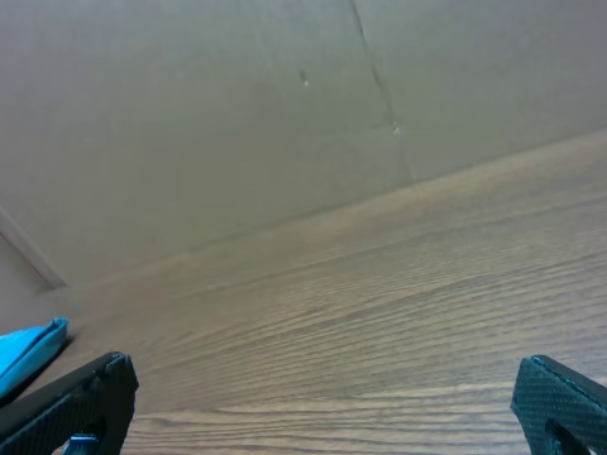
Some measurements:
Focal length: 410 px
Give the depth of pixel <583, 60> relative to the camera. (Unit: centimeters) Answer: Approximately 48.5 centimeters.
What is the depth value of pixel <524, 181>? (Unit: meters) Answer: Approximately 0.487 meters.
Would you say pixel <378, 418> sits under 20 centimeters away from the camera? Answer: Nope.
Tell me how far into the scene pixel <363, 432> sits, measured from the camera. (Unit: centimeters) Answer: Approximately 29.4 centimeters.
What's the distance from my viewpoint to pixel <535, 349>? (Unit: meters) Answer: Approximately 0.287 meters.
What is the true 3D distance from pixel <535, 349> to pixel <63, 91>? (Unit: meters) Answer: Approximately 0.779 meters.
